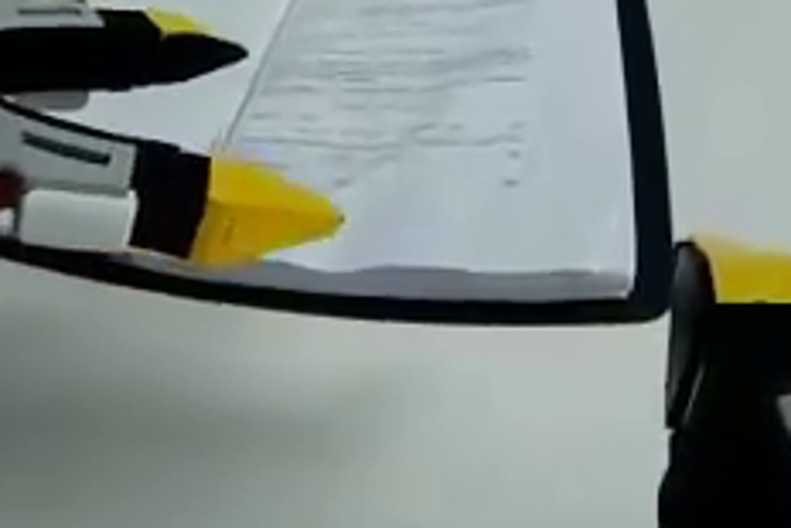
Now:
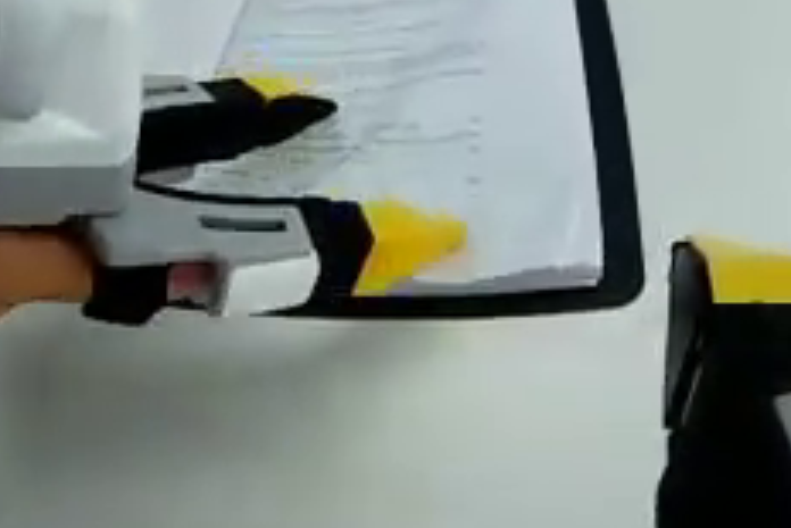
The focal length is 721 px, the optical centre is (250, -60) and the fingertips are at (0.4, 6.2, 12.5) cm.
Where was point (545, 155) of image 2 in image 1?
[582, 162]
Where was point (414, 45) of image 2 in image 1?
[457, 49]
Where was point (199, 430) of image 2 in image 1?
[210, 423]
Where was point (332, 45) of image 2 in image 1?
[376, 46]
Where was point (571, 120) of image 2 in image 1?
[608, 130]
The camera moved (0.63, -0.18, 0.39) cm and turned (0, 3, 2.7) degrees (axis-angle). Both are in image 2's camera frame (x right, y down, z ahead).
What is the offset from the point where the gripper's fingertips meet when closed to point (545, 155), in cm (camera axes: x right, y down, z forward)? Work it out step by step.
In image 1: (582, 162)
Lens distortion: too large to triangulate
Depth ≈ 25.2 cm
Right of the camera ≈ 11.3 cm
Down from the camera ≈ 8.3 cm
From the fingertips = (right, down, depth) - fingertips = (11.3, 8.3, 25.2) - (0.4, 6.2, 12.5) = (10.9, 2.1, 12.7) cm
Between the fingers? no
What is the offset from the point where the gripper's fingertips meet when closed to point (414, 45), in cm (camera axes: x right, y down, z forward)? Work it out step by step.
In image 1: (457, 49)
Lens distortion: small
Corrected for the turn = (457, 49) rotated by (0, -3, -2.7) degrees = (422, 39)
Shift in x = 422 - 414 = 8 px, too small to triangulate
Depth ≈ 33.4 cm
Right of the camera ≈ 7.8 cm
Down from the camera ≈ 5.0 cm
From the fingertips = (right, down, depth) - fingertips = (7.8, 5.0, 33.4) - (0.4, 6.2, 12.5) = (7.4, -1.2, 20.9) cm
Between the fingers? no
